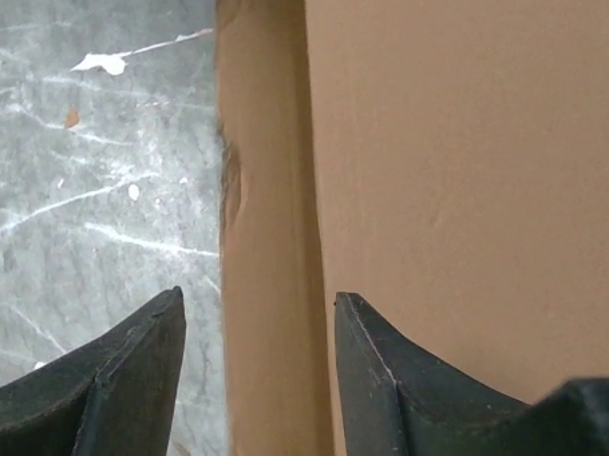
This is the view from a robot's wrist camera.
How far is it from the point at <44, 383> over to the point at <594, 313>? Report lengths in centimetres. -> ~18.0 cm
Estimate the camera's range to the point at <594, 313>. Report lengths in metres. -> ~0.201 m
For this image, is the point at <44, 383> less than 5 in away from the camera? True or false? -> True
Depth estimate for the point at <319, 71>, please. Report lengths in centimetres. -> ~24.0 cm
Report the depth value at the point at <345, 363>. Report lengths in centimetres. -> ~11.9 cm
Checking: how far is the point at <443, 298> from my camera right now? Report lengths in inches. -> ~8.3 in
